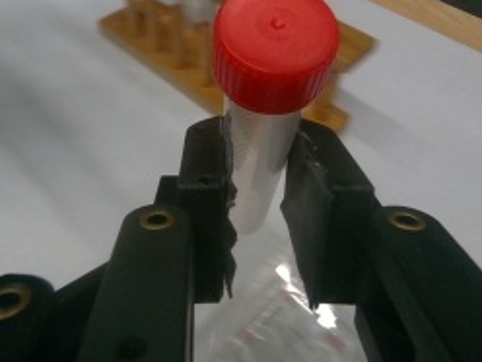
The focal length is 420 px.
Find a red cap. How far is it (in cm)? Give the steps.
Pixel: (275, 26)
Endpoints: (214, 48), (337, 48)
Span in the image = 337 - 214 = 123 px
Physical span ~ 1.9 cm
Distance = focal length * physical span / span in the image = 420 * 1.9 / 123 = 6.5 cm
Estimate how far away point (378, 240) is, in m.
0.068
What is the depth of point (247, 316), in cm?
17.1
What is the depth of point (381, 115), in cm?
34.7
